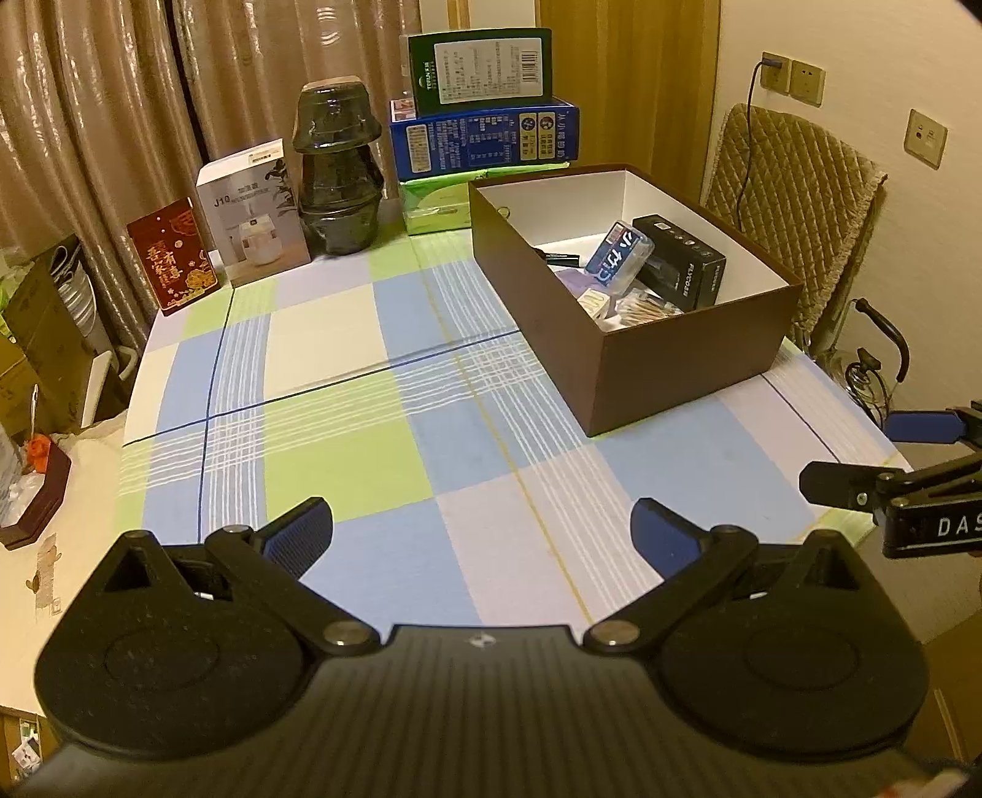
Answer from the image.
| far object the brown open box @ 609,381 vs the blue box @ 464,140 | the blue box |
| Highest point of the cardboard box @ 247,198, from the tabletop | 188 millimetres |
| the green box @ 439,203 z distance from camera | 653 millimetres |
